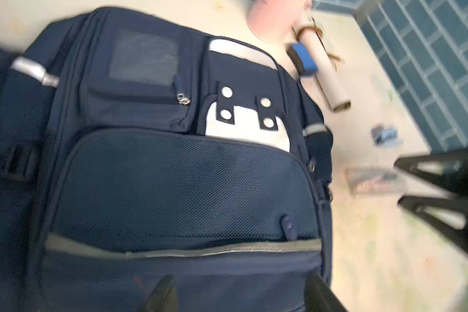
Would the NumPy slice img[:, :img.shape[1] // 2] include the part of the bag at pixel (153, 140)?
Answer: yes
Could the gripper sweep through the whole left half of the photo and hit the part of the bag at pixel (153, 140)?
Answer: yes
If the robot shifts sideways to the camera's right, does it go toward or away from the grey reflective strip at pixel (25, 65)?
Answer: away from
